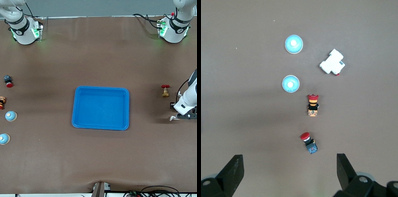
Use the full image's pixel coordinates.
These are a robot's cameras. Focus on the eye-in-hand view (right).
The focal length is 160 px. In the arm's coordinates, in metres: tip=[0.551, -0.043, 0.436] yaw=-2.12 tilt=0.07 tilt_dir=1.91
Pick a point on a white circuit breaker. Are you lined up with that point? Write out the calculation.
White circuit breaker: at (332, 62)
Going straight down, the gripper lands at: (301, 95)
Gap right in the image ≈ 0.108 m
Gap up in the image ≈ 0.117 m
Image right, in the arm's axes = (cos(yaw), sin(yaw)) = (cos(-2.12), sin(-2.12)) = (-0.522, -0.853)
Image up, in the arm's axes = (-sin(yaw), cos(yaw)) = (0.853, -0.522)
Move = gap right * image right + gap up * image up = 0.108 * (-0.522, -0.853) + 0.117 * (0.853, -0.522) = (0.043, -0.153) m
New position = tip + move = (0.551, -0.043) + (0.043, -0.153) = (0.594, -0.196) m
Length of the move = sqrt(0.043^2 + (-0.153)^2) = 0.159 m
Lined up (within 0.02 m)? 0.159 >= 0.02, so no
